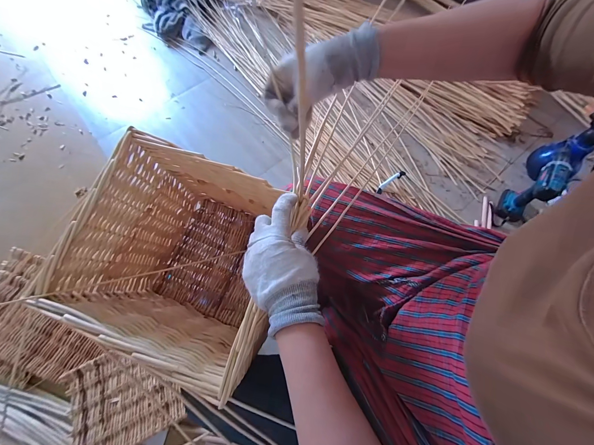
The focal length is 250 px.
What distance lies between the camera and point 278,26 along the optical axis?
4.211ft

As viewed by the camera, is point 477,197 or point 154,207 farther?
point 477,197

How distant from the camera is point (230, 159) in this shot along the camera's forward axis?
1012 millimetres

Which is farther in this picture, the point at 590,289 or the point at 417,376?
the point at 417,376

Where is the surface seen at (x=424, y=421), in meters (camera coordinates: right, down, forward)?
(0.166, 0.261, 0.331)

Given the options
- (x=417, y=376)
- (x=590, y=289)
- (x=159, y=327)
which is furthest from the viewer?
(x=159, y=327)

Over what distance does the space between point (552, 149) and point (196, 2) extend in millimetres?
1642

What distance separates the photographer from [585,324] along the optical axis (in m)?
0.152

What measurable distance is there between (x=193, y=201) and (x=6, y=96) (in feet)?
4.193

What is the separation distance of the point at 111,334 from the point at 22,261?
84.1 centimetres

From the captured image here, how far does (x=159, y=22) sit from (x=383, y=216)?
59.32 inches

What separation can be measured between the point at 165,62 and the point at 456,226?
1.418 meters

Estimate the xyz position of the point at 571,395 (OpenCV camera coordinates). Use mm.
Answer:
(160, 101, 148)

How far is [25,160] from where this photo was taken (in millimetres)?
1010

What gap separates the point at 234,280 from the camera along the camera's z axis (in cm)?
60.1

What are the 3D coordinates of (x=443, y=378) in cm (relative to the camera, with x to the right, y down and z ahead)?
(18.8, 20.0, 32.6)

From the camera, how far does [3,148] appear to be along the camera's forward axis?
103.9cm

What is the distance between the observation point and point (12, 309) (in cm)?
77.7

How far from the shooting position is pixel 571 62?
26.6 centimetres

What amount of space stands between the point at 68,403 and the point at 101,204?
2.244ft

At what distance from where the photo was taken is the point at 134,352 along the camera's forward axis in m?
0.320

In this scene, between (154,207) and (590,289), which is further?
(154,207)

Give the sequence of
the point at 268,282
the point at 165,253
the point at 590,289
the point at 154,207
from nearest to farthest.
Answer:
the point at 590,289 → the point at 268,282 → the point at 154,207 → the point at 165,253
